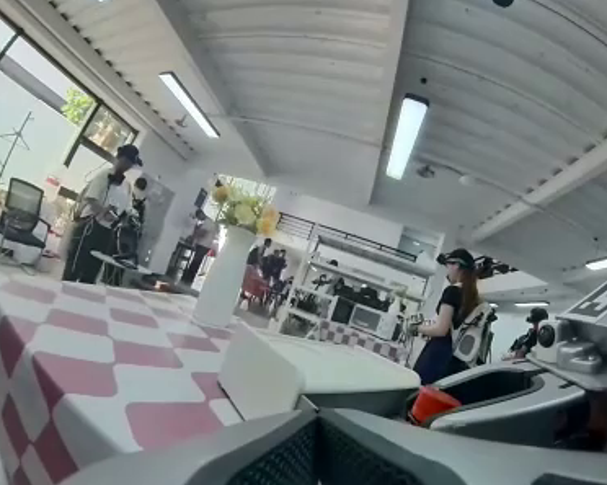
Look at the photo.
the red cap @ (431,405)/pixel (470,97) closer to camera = red cap @ (431,405)
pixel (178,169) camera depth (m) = 4.7
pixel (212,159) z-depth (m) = 4.7
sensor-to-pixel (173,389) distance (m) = 0.2
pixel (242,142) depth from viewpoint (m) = 3.6
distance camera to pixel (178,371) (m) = 0.3
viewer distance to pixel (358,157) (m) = 3.3
